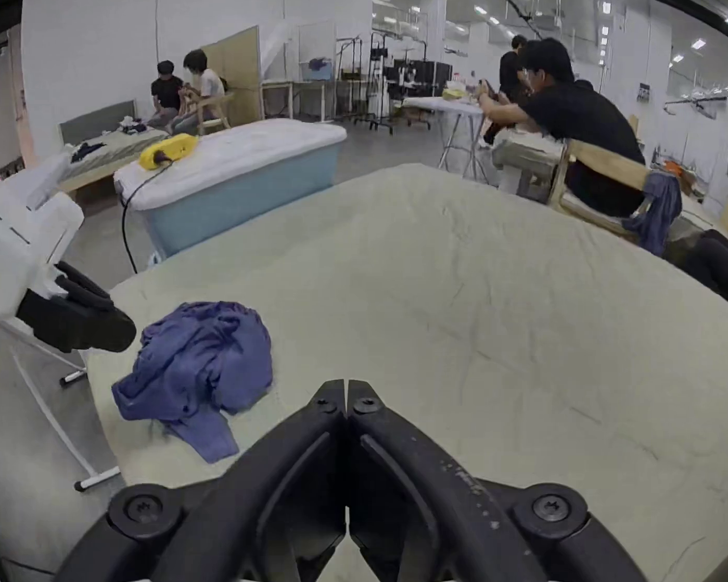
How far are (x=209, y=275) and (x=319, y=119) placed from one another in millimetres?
4727

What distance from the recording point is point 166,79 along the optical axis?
7.652ft

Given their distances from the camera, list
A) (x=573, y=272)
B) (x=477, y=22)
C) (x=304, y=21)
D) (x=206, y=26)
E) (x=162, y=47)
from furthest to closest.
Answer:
(x=477, y=22) > (x=304, y=21) > (x=206, y=26) > (x=162, y=47) > (x=573, y=272)

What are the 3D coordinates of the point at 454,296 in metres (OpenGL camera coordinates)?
(0.155, -0.012, -0.491)

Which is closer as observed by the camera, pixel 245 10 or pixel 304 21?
pixel 245 10

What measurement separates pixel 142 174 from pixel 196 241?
0.216 meters

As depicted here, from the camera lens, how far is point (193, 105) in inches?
84.88

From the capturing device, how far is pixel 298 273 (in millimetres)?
524

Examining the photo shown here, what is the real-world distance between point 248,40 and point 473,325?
10.644 ft

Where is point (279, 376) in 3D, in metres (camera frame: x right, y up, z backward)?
(-0.109, -0.113, -0.367)

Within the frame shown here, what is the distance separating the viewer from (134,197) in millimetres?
435

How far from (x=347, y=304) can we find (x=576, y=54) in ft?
25.199

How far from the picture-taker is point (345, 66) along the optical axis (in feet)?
14.239

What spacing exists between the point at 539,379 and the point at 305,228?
1.790 ft

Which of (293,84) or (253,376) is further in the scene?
(293,84)

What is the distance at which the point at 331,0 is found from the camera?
362.2 cm

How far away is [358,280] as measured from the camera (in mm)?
515

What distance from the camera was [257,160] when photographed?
1.869ft

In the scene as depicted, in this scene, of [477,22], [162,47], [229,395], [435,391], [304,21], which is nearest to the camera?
[229,395]

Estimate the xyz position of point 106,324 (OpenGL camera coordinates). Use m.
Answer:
(-0.209, -0.035, -0.180)

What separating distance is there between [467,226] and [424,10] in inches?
311.06

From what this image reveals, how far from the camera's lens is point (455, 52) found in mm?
5508

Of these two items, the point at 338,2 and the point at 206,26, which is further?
the point at 338,2
